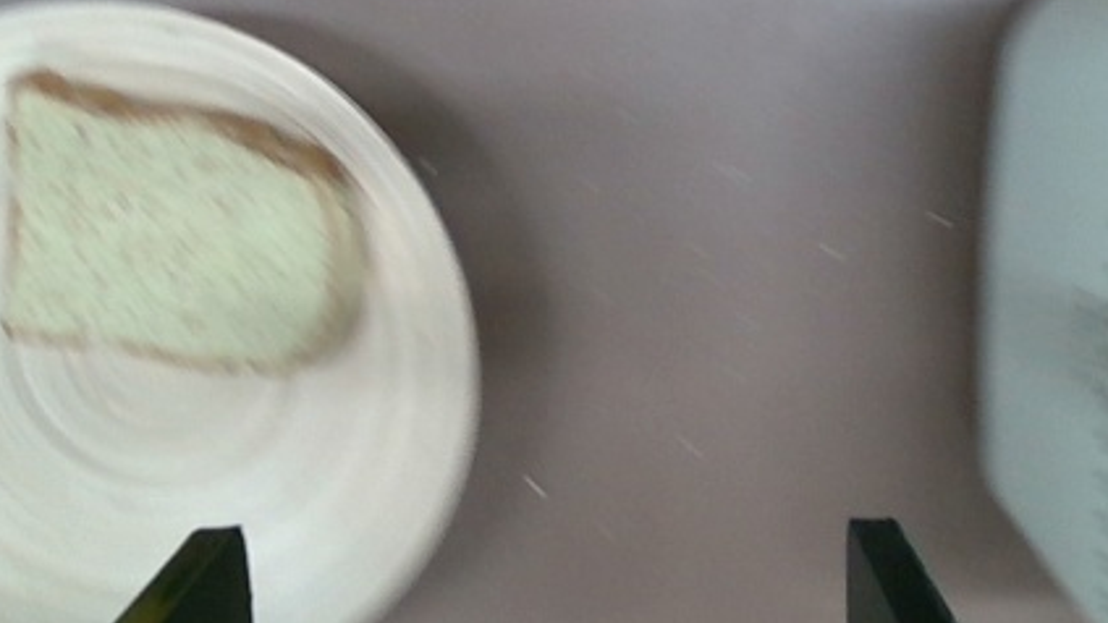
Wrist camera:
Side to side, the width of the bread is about 150mm.
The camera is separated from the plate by 451mm.
